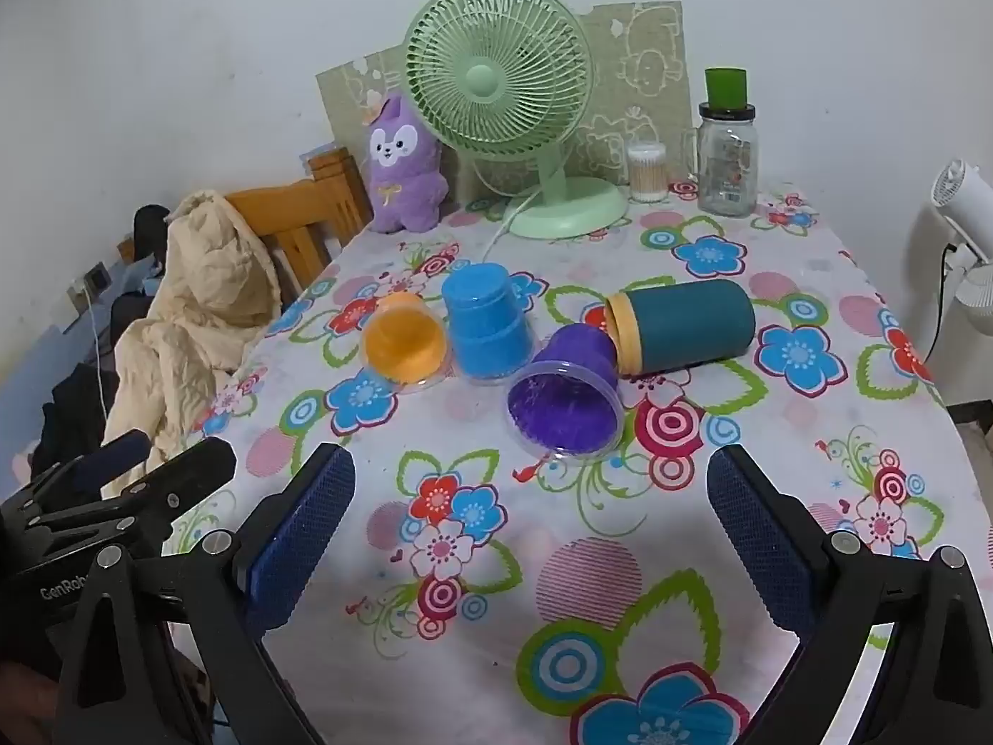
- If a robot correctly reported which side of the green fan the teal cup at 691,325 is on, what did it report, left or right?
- Right.
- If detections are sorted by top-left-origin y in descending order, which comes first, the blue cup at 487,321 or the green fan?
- The blue cup.
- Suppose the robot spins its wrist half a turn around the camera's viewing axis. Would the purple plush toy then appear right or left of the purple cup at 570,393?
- Right.
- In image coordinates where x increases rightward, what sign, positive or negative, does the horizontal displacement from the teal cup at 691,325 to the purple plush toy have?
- Negative.
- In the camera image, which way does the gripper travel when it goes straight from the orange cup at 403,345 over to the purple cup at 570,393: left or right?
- Right.
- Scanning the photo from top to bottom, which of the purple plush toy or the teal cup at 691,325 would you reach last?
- The teal cup.
